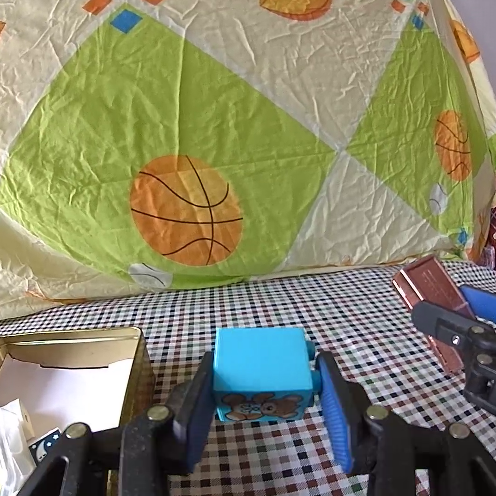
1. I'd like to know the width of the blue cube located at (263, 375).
About 1.6 inches, judging by the image.
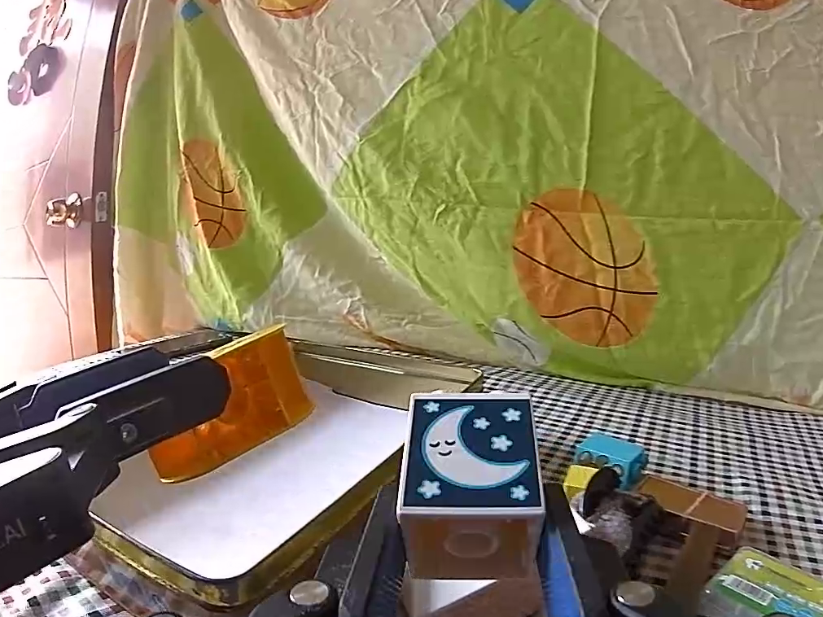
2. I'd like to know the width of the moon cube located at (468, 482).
About 1.2 inches, judging by the image.
